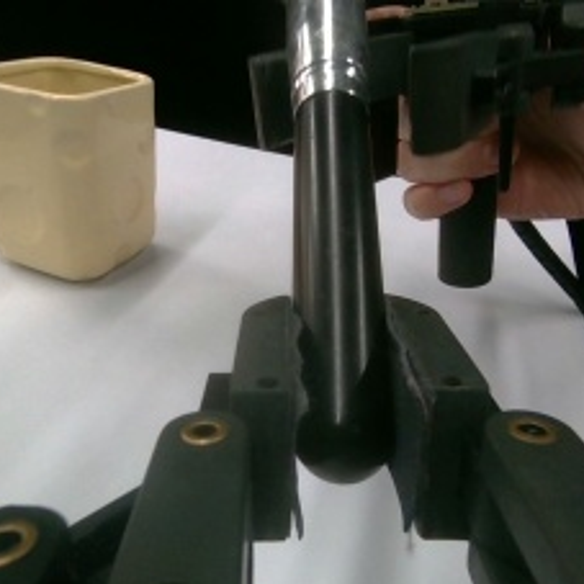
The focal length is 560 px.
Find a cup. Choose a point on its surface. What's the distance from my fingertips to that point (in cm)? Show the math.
Where the fingertips would meet: pixel (331, 346), depth ~ 11.4 cm
Cup: pixel (57, 109), depth ~ 26.9 cm
Forward = object depth - fingertip depth = 26.9 - 11.4 = 15.5 cm
Right of the fingertips ~ -11.9 cm
Down from the fingertips ~ -10.4 cm
Straight-line distance = sqrt(forward**2 + right**2 + down**2) = sqrt(15.5**2 + (-11.9)**2 + (-10.4)**2) = 22.1 cm
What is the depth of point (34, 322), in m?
0.294
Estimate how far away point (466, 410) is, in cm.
7.2
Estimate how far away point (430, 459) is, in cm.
7.4
